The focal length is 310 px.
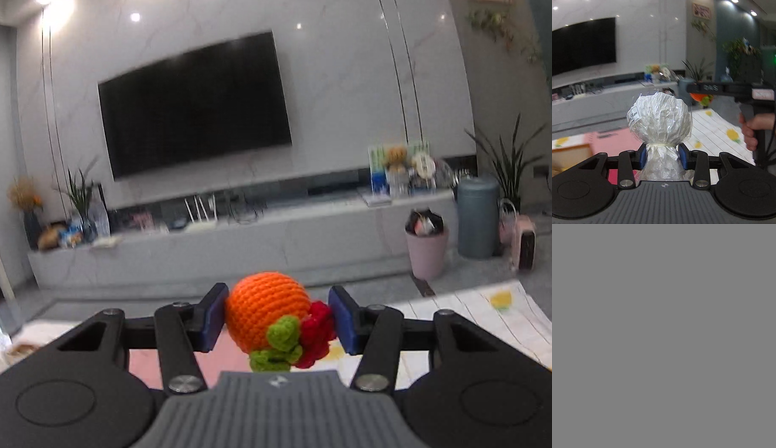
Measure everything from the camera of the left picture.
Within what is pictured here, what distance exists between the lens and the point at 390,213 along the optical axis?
158.7 centimetres

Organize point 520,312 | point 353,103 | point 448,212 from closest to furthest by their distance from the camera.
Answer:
point 520,312, point 448,212, point 353,103

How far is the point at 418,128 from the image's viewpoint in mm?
1686

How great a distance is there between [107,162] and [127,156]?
0.859 feet

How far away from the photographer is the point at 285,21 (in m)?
1.592

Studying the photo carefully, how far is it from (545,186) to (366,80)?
1516mm

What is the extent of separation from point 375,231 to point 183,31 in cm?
164.8

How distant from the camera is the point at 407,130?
1698mm

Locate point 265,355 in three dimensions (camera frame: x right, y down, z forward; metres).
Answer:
(-0.004, 0.052, 0.118)

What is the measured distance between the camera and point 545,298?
3.033ft

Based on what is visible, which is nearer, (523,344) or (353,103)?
(523,344)

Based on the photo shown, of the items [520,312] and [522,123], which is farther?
[522,123]

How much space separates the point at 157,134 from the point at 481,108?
201.0 centimetres

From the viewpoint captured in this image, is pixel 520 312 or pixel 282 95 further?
pixel 282 95

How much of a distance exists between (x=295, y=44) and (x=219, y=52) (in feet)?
1.438

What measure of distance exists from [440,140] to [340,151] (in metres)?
0.624

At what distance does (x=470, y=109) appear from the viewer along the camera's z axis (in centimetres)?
160.2

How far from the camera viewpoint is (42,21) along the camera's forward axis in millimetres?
1690

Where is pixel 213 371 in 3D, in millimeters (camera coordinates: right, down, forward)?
(-101, 237, 466)

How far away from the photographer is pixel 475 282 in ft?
3.952

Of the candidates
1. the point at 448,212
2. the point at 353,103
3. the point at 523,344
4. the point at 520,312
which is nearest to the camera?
the point at 523,344

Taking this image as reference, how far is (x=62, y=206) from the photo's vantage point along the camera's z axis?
2102mm

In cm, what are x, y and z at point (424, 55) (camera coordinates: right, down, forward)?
(88.4, -99.8, 155.2)
